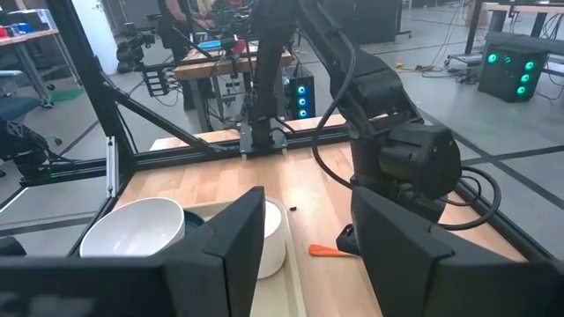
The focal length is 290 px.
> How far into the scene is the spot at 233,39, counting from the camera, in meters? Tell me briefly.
It's roughly 2.05 meters from the lens.
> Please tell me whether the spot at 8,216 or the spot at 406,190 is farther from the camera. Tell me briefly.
The spot at 8,216 lies farther out.
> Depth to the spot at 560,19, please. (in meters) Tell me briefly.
Somewhere near 3.05 meters.
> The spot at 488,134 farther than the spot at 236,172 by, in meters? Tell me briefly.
1.83 meters.
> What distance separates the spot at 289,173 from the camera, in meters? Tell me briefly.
Somewhere near 0.68 meters.
